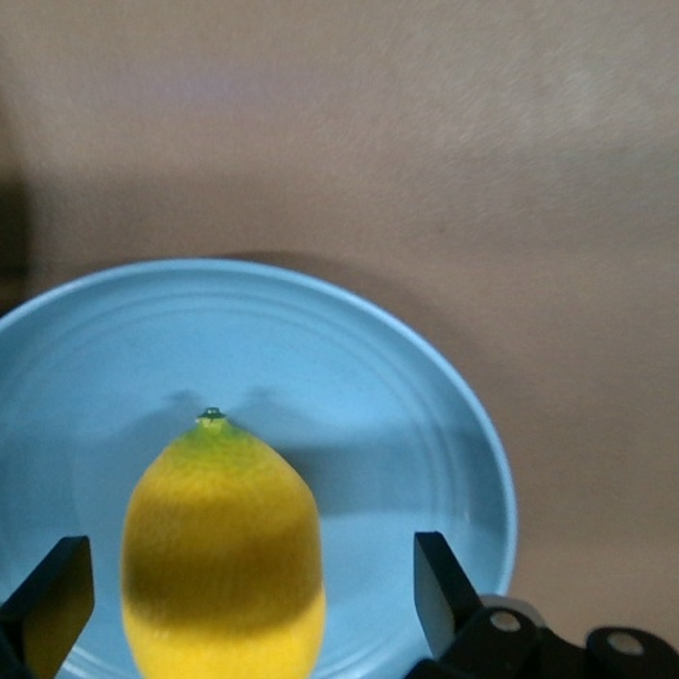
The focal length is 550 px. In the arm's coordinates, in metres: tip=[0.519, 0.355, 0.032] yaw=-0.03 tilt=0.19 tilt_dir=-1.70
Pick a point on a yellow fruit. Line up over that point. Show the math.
Yellow fruit: at (222, 593)
Where the gripper would land: (254, 540)
Offset right in the image: about -0.006 m
Offset up in the image: about 0.005 m (as if seen from straight overhead; perspective puts the point's pixel below the landing spot)
Image right, in the arm's axes = (cos(yaw), sin(yaw)) = (cos(-0.03), sin(-0.03)) = (1.000, -0.030)
Image up, in the arm's axes = (-sin(yaw), cos(yaw)) = (0.030, 1.000)
Move = offset right * image right + offset up * image up = -0.006 * (1.000, -0.030) + 0.005 * (0.030, 1.000) = (-0.006, 0.005) m
Target = tip + move = (0.519, 0.355) + (-0.006, 0.005) = (0.513, 0.360) m
Length of the move = sqrt((-0.006)^2 + 0.005^2) = 0.008 m
Lined up before the move (within 0.02 m)? 0.008 < 0.02, so yes
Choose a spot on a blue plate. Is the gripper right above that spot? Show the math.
Blue plate: at (40, 430)
Where the gripper would land: (254, 540)
Offset right in the image: about -0.072 m
Offset up in the image: about 0.025 m
Image right, in the arm's axes = (cos(yaw), sin(yaw)) = (cos(-0.03), sin(-0.03)) = (1.000, -0.030)
Image up, in the arm's axes = (-sin(yaw), cos(yaw)) = (0.030, 1.000)
Move = offset right * image right + offset up * image up = -0.072 * (1.000, -0.030) + 0.025 * (0.030, 1.000) = (-0.071, 0.027) m
Target = tip + move = (0.519, 0.355) + (-0.071, 0.027) = (0.448, 0.382) m
Length of the move = sqrt((-0.071)^2 + 0.027^2) = 0.076 m
Lined up (within 0.02 m)? 0.076 >= 0.02, so no
